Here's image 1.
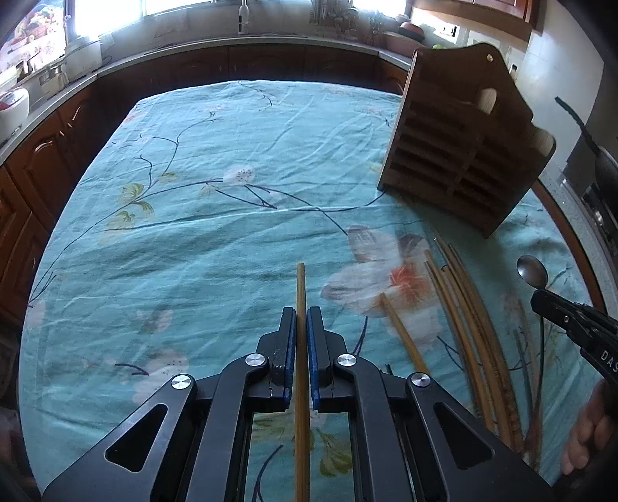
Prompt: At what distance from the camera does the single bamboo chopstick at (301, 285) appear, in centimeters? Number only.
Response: 13.7

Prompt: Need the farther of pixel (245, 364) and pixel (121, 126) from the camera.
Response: pixel (121, 126)

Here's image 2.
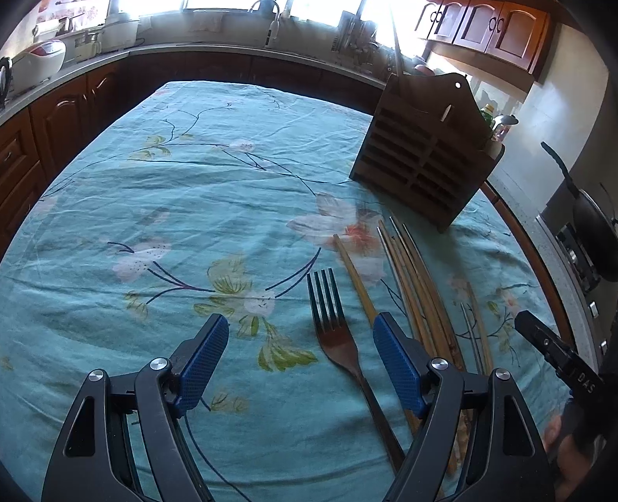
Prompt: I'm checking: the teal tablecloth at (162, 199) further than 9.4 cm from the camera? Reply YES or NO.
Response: YES

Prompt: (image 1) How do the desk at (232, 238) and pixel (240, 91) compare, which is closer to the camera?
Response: desk at (232, 238)

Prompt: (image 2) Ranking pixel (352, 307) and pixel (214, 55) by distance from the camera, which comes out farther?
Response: pixel (214, 55)

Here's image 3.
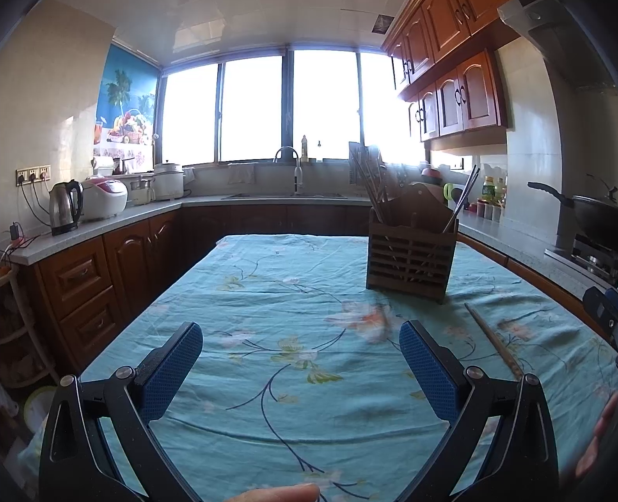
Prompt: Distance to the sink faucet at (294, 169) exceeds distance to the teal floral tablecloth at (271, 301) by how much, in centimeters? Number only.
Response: 150.1

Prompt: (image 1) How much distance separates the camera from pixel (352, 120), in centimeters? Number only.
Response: 31.5

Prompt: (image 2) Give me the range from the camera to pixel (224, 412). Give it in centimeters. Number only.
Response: 9.7

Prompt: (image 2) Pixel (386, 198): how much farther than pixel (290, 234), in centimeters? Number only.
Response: 8.5

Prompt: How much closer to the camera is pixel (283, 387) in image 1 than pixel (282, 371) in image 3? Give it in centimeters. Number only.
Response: 15.4

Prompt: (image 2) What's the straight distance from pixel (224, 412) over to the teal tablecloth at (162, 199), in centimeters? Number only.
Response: 16.7

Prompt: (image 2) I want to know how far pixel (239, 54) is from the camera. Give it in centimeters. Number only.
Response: 84.0

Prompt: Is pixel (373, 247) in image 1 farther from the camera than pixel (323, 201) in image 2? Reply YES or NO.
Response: NO

